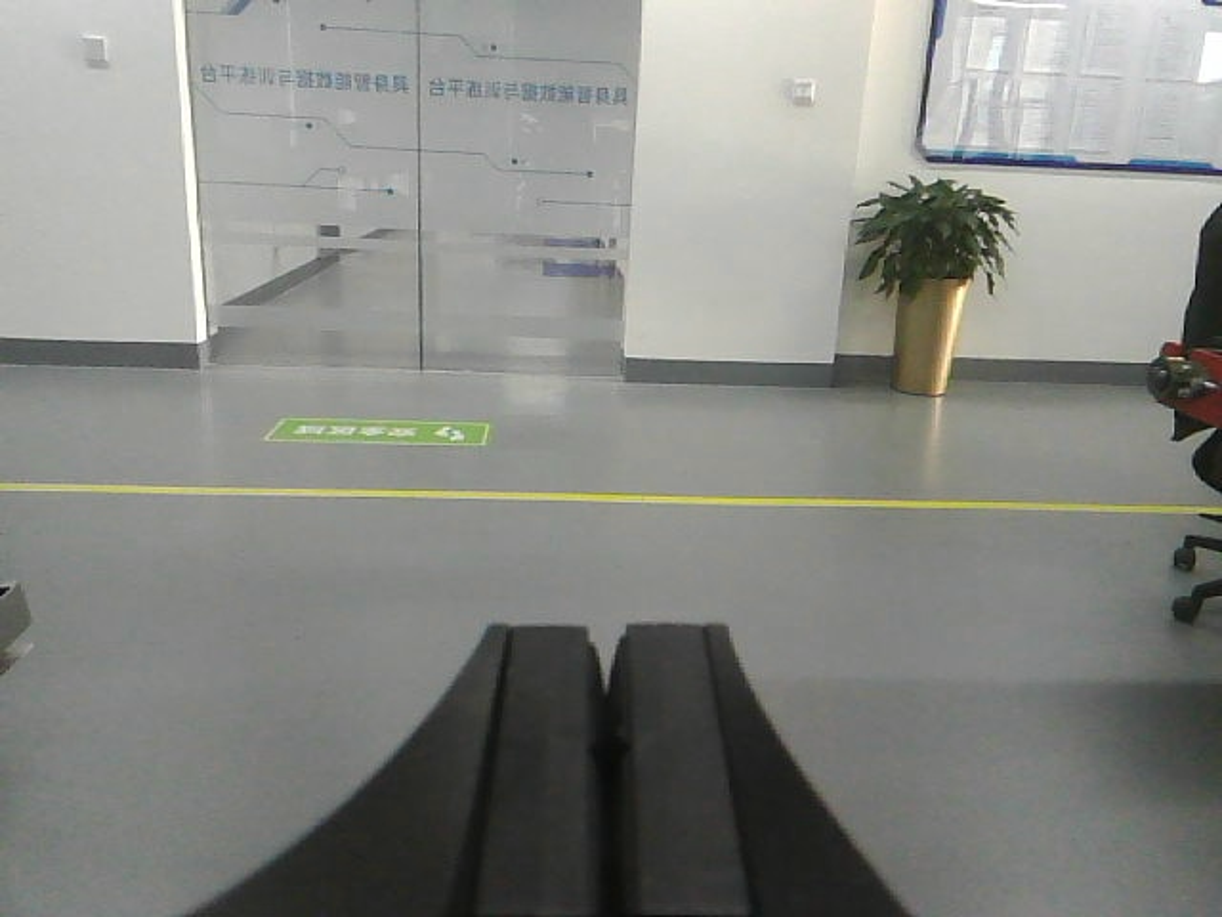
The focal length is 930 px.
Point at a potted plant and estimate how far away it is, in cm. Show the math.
Position in the image: (936, 234)
Opposite edges: (894, 387), (946, 179)
Apparent size = √((946 − 894)² + (387 − 179)²) = 214 px
Real size ≈ 90.6 cm
Distance from the camera = focal length × real size ÷ apparent size = 930 × 90.6 ÷ 214 = 393.7 cm
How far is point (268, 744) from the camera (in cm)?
157.1
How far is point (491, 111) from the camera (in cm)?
383.3
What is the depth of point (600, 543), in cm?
242.0
